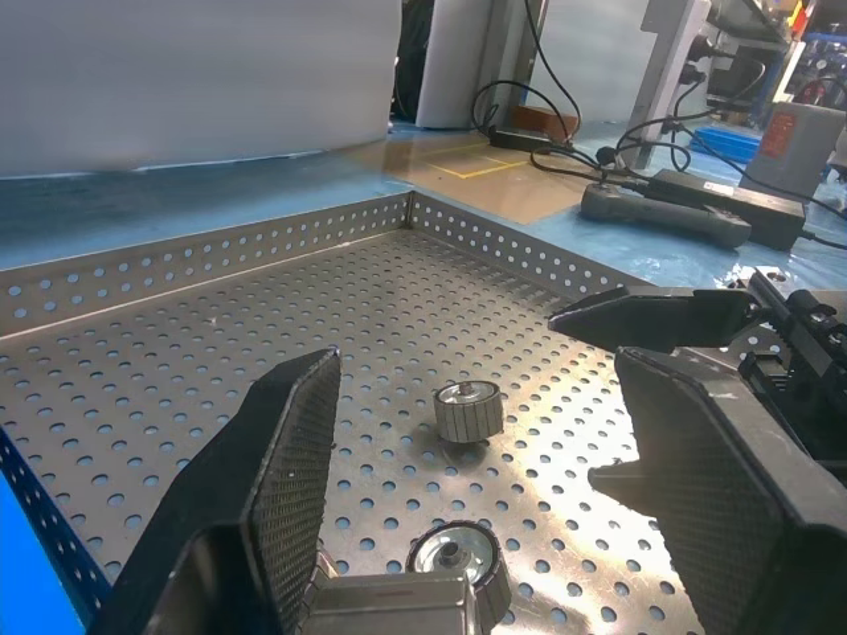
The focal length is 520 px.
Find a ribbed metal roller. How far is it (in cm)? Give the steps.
Location: (469, 406)
Opposite edges: (436, 412), (502, 412)
Apparent size = 502 − 436 = 66 px
Actual size ≈ 3.2 cm
Distance from the camera = focal length × actual size / apparent size = 520 × 3.2 / 66 = 25.2 cm
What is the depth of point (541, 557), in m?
0.21
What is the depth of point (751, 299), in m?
0.19
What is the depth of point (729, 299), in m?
0.19
